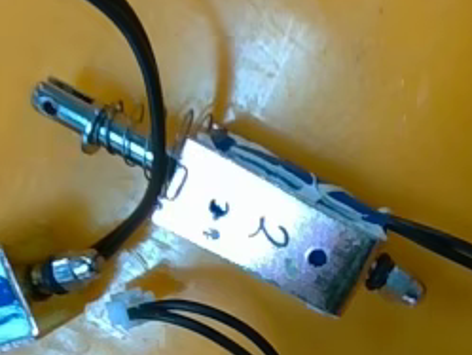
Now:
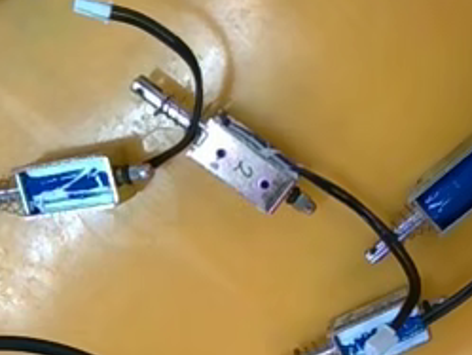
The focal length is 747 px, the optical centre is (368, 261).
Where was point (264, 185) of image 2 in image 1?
[317, 259]
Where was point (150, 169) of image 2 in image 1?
[98, 261]
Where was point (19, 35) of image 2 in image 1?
out of view
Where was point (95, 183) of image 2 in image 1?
out of view
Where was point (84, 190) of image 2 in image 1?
out of view
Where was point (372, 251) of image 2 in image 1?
out of view
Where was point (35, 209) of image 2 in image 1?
out of view
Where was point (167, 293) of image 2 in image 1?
out of view
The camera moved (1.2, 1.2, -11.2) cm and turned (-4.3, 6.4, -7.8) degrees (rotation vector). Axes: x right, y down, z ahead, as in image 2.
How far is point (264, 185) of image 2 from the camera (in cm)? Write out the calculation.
Same point in image 1: (317, 259)
Lens distortion: small
With the camera's turn undone = (317, 259) rotated by (4.3, -6.4, 7.8) degrees = (237, 190)
Shift in x = 237 − 264 = -27 px
Pixels from centre = 237 − 368 = -131 px
Depth = (focal length × move right − pixels from centre × move ahead) / shift = (747 × 1.2 − (-131) × (-11.2)) / (-27) = (896.4 − 1467.2) / (-27) = -570.8 / (-27) = 21.1 cm
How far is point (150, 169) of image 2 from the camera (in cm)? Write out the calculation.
Same point in image 1: (98, 261)
Lens distortion: small
With the camera's turn undone = (98, 261) rotated by (4.3, -6.4, 7.8) degrees = (5, 159)
Shift in x = 5 − 150 = -145 px
Pixels from centre = 5 − 368 = -363 px
Depth = (focal length × move right − pixels from centre × move ahead) / shift = (747 × 1.2 − (-363) × (-11.2)) / (-145) = (896.4 − 4065.6) / (-145) = -3169.2 / (-145) = 21.9 cm
